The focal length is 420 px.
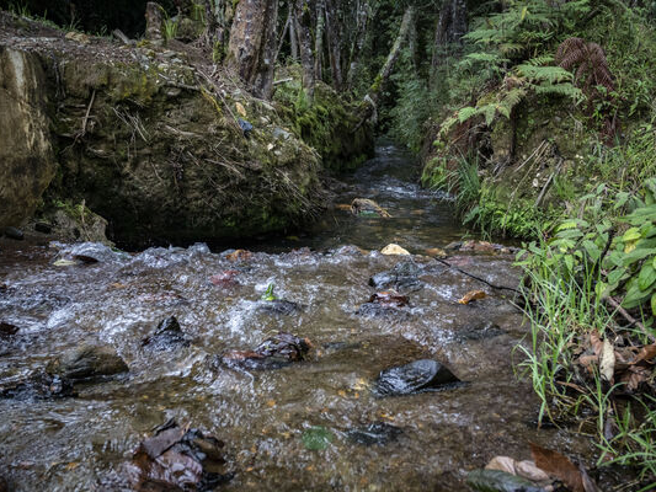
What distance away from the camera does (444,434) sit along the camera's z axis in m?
1.57

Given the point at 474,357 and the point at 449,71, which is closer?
the point at 474,357

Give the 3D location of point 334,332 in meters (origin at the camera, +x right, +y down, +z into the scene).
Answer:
(0.04, 0.51, 2.49)

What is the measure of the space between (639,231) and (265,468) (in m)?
1.84

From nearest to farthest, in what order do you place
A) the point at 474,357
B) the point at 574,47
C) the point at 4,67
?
1. the point at 474,357
2. the point at 4,67
3. the point at 574,47

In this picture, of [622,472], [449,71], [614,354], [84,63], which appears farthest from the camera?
[449,71]

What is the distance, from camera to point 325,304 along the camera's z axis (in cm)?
292

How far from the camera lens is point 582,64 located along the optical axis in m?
5.39

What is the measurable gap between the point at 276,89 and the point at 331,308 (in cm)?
615

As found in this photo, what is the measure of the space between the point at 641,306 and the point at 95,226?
4.62m

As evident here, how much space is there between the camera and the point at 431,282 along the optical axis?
335 cm

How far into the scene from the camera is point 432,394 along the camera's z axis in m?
1.83

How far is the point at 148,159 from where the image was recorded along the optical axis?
15.0ft

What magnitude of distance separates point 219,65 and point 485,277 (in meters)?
4.68

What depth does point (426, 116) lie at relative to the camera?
10929mm

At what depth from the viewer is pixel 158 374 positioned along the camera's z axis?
2020 mm

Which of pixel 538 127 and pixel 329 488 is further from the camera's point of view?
pixel 538 127

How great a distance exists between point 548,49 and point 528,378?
19.6ft

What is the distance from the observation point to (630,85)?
5.19 m

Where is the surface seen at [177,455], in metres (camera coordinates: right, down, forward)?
(-0.50, 0.70, 1.41)

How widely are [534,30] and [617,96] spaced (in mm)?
1823

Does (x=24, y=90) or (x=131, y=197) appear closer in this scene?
(x=24, y=90)

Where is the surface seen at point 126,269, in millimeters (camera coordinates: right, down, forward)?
(-1665, 198, 3517)
